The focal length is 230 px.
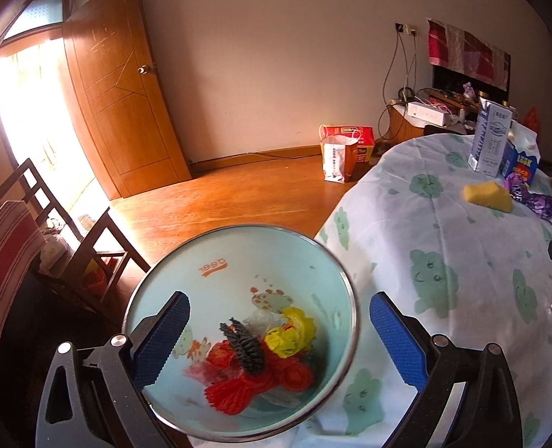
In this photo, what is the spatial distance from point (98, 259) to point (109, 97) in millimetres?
1186

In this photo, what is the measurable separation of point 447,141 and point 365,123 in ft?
4.397

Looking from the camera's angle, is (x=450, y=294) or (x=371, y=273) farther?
(x=371, y=273)

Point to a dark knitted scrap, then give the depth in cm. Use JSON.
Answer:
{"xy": [244, 347], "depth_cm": 24.1}

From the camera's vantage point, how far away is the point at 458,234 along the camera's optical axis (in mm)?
177

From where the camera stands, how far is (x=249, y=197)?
138.3cm

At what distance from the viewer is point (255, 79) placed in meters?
1.305

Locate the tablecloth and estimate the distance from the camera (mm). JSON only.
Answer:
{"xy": [462, 247], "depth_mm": 164}

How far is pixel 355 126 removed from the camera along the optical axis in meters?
1.366

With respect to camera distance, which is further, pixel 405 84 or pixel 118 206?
pixel 118 206

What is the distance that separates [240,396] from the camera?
19.8cm

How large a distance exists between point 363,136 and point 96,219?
5.058ft

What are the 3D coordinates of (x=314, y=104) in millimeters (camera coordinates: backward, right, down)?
(-1427, 272, -849)

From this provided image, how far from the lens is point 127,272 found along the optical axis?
106.7 centimetres

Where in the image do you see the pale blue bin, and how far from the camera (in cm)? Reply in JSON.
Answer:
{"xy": [239, 254], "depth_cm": 28.2}

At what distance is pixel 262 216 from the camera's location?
1.235 metres

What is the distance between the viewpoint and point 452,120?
0.965m

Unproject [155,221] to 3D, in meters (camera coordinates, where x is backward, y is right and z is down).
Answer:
(-1.381, -0.819, -0.021)

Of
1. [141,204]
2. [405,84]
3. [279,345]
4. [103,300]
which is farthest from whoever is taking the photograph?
[141,204]

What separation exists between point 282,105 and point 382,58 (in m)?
0.823
